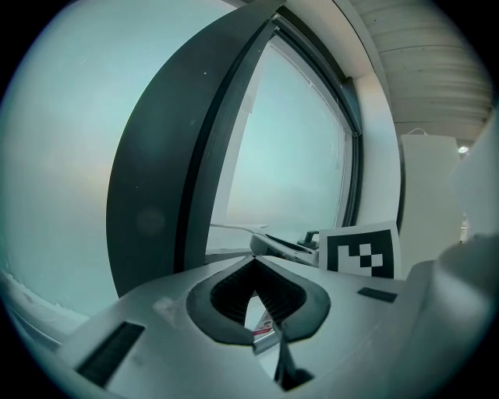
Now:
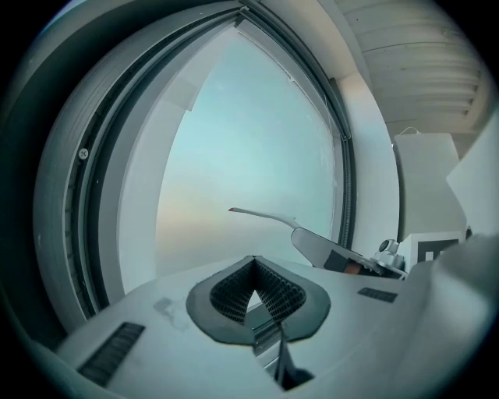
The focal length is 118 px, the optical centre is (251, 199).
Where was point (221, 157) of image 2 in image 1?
[266, 142]
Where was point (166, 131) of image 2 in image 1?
[240, 124]
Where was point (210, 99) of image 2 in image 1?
[259, 106]
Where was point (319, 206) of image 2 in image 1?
[327, 187]
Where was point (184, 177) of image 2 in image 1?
[248, 150]
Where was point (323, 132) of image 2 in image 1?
[336, 128]
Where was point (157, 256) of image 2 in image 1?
[230, 191]
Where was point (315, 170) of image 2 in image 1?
[325, 158]
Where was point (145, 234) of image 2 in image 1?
[227, 177]
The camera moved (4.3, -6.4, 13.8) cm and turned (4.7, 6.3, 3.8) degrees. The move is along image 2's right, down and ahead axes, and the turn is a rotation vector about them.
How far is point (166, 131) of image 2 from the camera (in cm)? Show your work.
Same point in image 1: (240, 124)
Lens distortion: too large to triangulate
Estimated depth ≈ 12.0 cm
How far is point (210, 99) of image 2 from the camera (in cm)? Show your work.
Same point in image 1: (259, 106)
Lens distortion: too large to triangulate
Estimated depth ≈ 15.4 cm
